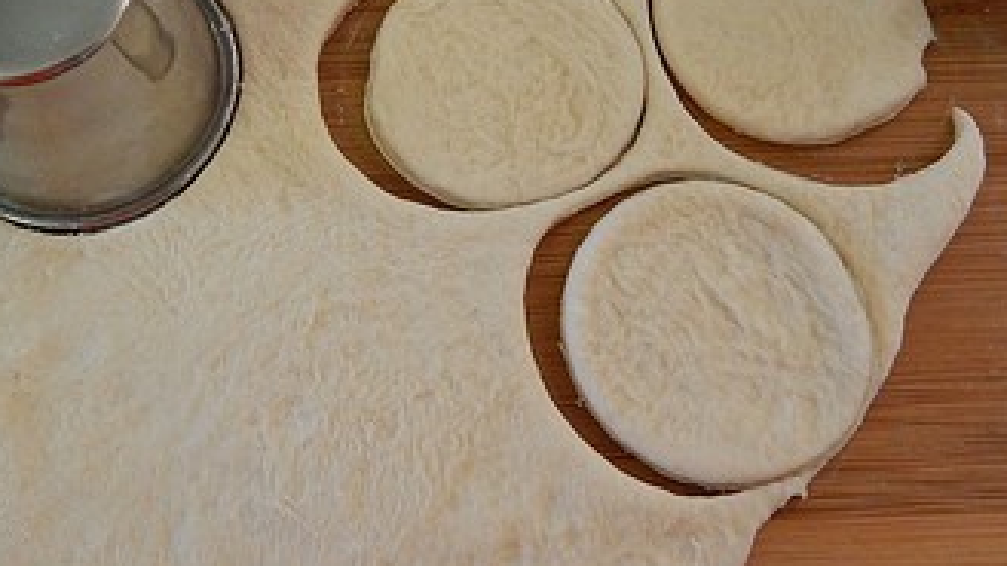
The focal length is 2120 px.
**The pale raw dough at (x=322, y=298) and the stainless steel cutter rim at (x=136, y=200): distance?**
Straight line: 54 mm.

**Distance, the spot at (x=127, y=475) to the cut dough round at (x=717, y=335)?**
I get 145 mm.

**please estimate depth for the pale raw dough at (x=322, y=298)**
The depth is 515 mm.

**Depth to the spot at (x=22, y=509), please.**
The depth is 499 mm.

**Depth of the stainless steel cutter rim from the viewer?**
Roughly 528 mm.

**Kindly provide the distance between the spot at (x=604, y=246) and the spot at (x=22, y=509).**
I get 153 mm.

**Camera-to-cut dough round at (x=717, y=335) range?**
512 mm from the camera.

